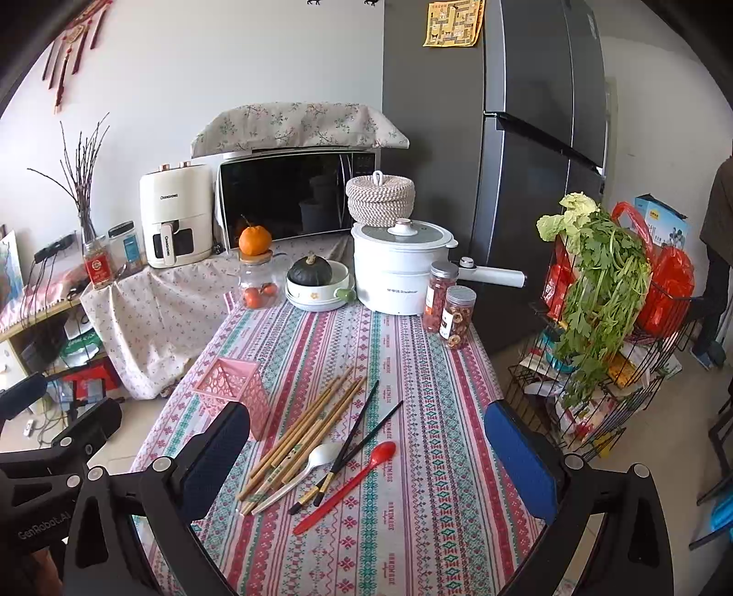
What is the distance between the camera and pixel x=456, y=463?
13.4 in.
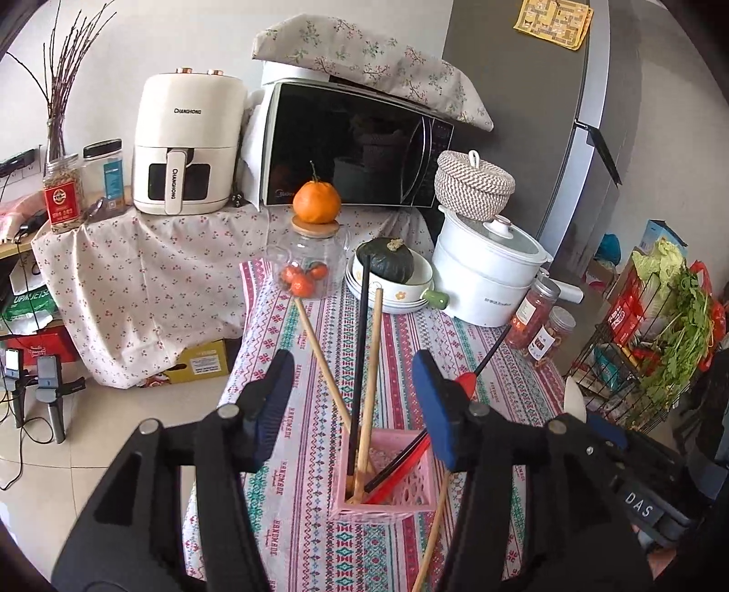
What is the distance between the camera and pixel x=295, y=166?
19.2 in.
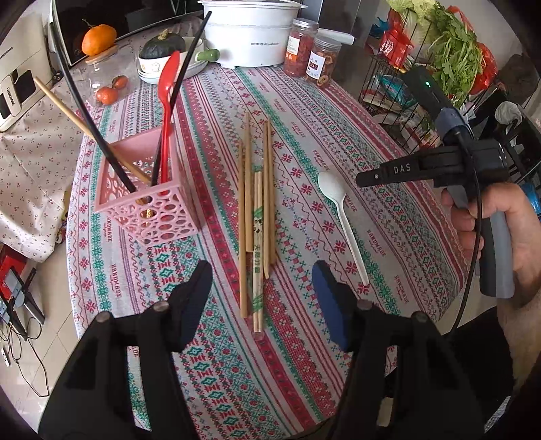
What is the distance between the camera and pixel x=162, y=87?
5.1 in.
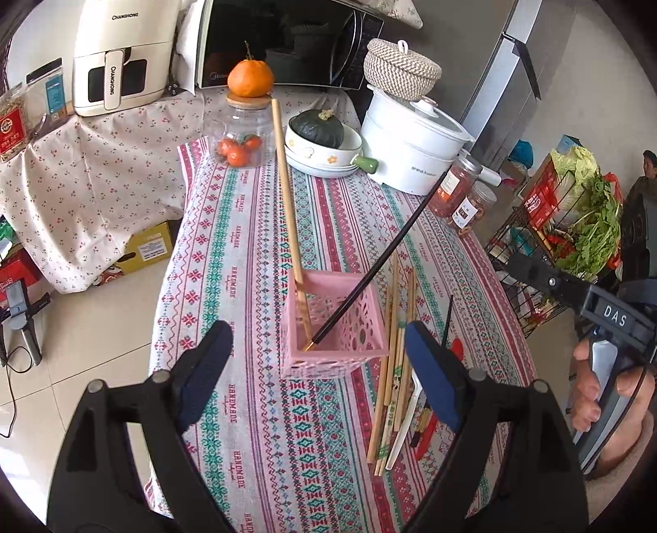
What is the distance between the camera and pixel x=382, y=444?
8.1 in.
